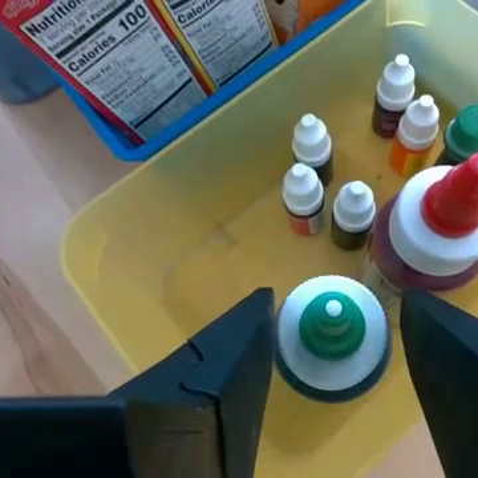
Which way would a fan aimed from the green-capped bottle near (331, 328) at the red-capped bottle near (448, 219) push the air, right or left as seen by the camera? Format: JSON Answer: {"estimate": "right"}
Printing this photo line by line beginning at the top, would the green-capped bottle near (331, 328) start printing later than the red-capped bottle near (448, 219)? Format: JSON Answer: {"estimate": "yes"}
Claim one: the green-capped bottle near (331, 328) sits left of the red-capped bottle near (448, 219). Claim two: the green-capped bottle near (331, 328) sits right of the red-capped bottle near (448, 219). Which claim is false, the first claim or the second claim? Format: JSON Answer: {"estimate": "the second claim"}
